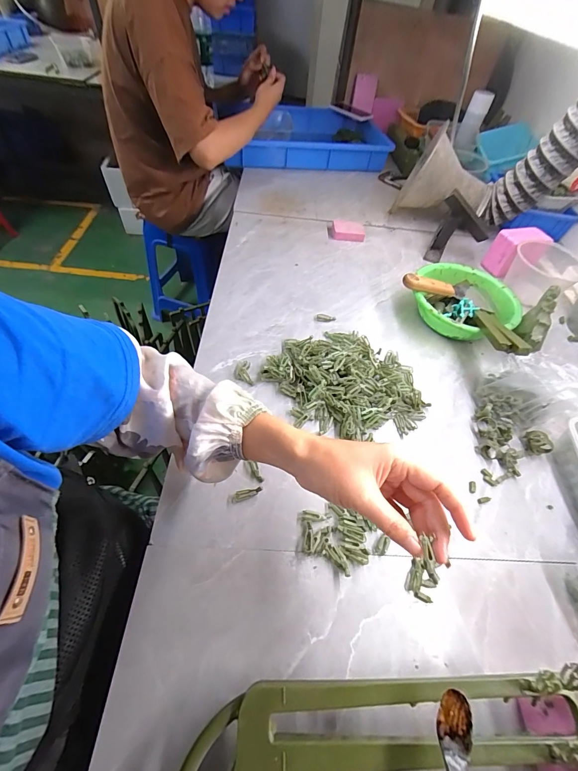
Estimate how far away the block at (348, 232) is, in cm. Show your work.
Edges: (328, 229), (365, 232)
Actual span: about 9.4 cm
Span in the image = sqrt((365 - 328)^2 + (232 - 229)^2) = 37 px
Focal length: about 330 px
Distance from the camera = focal length * actual span / span in the image = 330 * 9.4 / 37 = 83.8 cm
